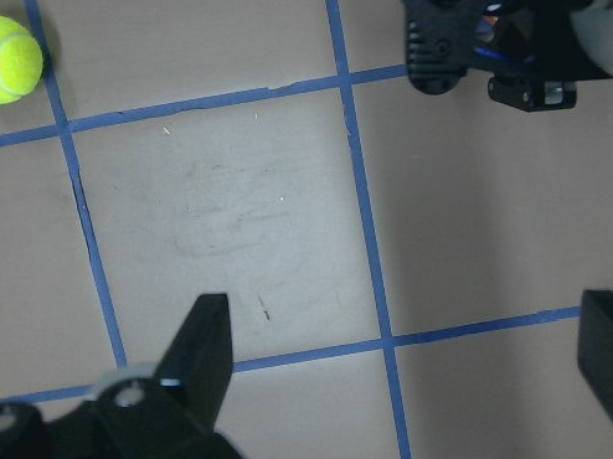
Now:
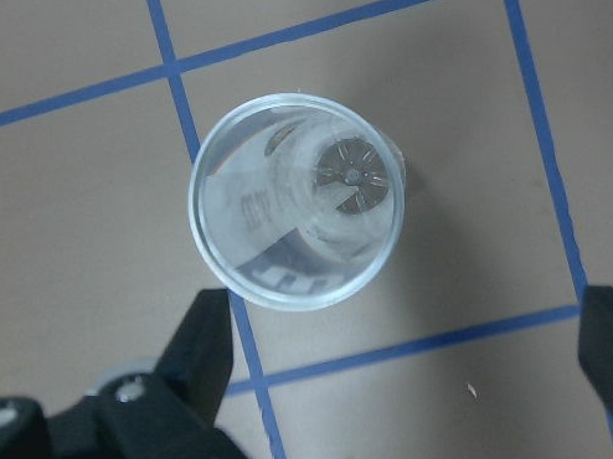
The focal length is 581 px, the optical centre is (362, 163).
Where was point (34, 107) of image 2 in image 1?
out of view
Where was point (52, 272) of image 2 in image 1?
out of view
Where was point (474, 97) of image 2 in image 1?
out of view
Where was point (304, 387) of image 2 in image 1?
[384, 84]
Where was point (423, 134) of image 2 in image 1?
out of view
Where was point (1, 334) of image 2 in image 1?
[103, 17]
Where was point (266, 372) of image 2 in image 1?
[352, 69]
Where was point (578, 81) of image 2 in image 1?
out of view
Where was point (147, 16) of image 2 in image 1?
out of view
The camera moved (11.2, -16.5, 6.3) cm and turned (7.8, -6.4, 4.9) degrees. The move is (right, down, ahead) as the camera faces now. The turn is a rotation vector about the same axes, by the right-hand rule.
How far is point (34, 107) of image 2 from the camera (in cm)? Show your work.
Match in image 1: out of view, so can't triangulate
Depth ≈ 42.9 cm
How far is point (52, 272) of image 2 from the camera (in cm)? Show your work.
Match in image 1: out of view, so can't triangulate
Depth ≈ 43.3 cm
